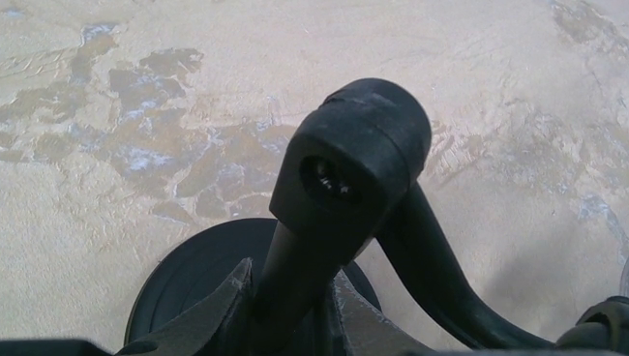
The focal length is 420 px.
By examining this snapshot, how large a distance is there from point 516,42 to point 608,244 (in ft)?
0.627

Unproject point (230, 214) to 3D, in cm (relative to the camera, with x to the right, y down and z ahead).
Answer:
(-4.3, 1.9, 21.3)

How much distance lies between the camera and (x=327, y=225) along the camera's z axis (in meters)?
0.082

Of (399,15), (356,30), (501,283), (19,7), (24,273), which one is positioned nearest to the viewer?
(24,273)

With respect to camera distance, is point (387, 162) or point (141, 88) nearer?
point (387, 162)

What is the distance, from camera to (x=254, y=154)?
23.7 cm

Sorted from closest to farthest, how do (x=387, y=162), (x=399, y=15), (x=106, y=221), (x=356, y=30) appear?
(x=387, y=162)
(x=106, y=221)
(x=356, y=30)
(x=399, y=15)

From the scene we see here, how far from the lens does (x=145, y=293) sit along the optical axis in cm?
17.0

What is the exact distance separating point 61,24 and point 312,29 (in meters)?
0.163

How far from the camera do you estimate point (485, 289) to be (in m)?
0.224

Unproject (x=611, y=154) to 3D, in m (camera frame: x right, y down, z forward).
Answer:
(0.225, -0.018, 0.313)

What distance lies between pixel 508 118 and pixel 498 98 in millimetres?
20

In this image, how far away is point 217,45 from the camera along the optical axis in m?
0.277

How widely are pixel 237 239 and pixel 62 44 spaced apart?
0.167 m

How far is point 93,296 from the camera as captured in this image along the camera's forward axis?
177 millimetres

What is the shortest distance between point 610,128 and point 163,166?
0.336m

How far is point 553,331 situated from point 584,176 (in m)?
0.127

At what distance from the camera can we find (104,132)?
0.222 meters

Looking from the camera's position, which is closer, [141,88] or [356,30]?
[141,88]

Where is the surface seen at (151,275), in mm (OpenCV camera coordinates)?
(-70, 42, 176)

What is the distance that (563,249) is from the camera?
0.252 metres

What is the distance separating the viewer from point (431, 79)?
1.016ft

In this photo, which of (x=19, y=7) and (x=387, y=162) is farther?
(x=19, y=7)
